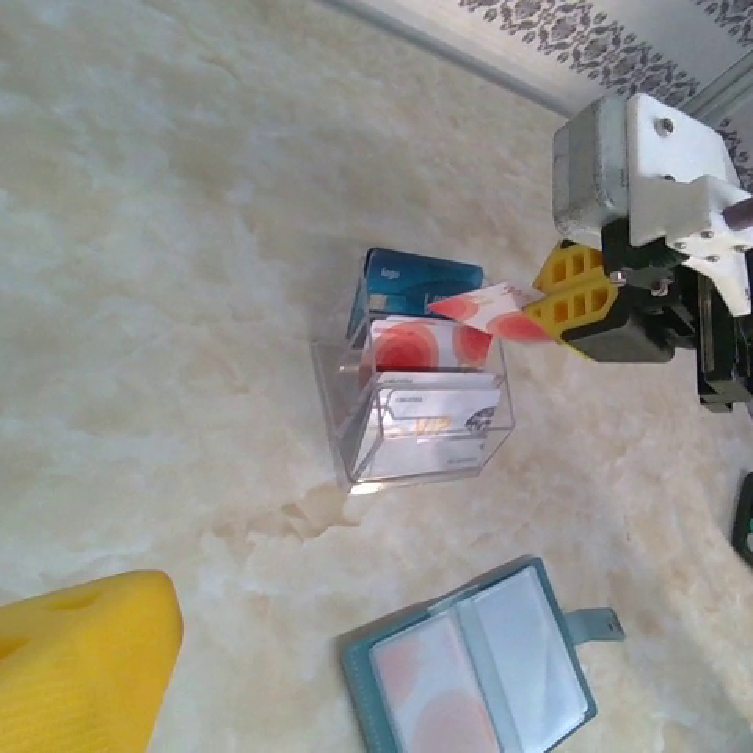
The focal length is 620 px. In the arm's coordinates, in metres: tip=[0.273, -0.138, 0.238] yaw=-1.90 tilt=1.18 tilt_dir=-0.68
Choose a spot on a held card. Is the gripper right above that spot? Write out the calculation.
Held card: at (477, 303)
Going straight down, the gripper lands at: (99, 719)
Offset right in the image ≈ 0.082 m
Offset up in the image ≈ 0.172 m
Image right, in the arm's axes = (cos(yaw), sin(yaw)) = (cos(-1.90), sin(-1.90)) = (-0.323, -0.946)
Image up, in the arm's axes = (-sin(yaw), cos(yaw)) = (0.946, -0.323)
Move = offset right × image right + offset up × image up = 0.082 × (-0.323, -0.946) + 0.172 × (0.946, -0.323) = (0.136, -0.133) m
Goal = tip + move = (0.273, -0.138) + (0.136, -0.133) = (0.409, -0.271) m
Length of the move = √(0.136² + (-0.133)²) = 0.190 m
Lined up (within 0.02 m)? 0.190 ≥ 0.02, so no
